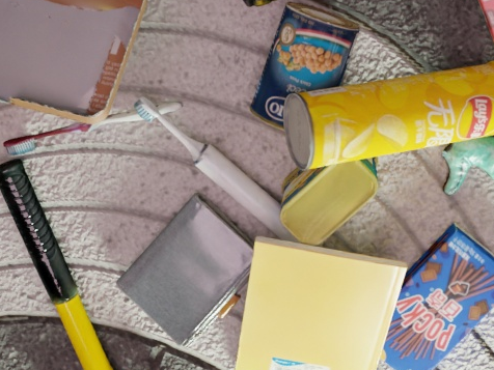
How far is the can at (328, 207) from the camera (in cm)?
91.7
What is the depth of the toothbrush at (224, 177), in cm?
94.1
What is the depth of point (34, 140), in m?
0.942
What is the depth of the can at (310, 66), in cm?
89.9
